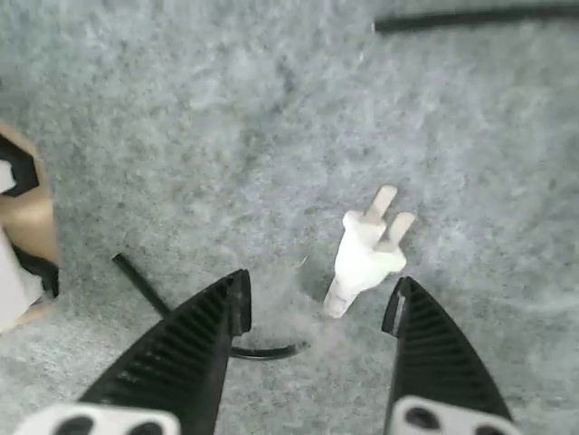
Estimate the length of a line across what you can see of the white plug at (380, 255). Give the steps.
Physical span: about 2.3 cm
Endpoints: (340, 246), (405, 261)
Span in pixels = sqrt((405 - 340)^2 + (261 - 246)^2) = 67 px
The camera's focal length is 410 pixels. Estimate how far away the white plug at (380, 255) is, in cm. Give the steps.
Depth = focal length * physical span / span in pixels = 410 * 2.3 / 67 = 14.1 cm
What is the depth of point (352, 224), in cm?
14.0
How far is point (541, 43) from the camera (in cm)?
10.6
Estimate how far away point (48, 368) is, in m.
0.22
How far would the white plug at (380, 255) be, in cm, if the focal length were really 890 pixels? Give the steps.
Depth = focal length * physical span / span in pixels = 890 * 2.3 / 67 = 30.6 cm
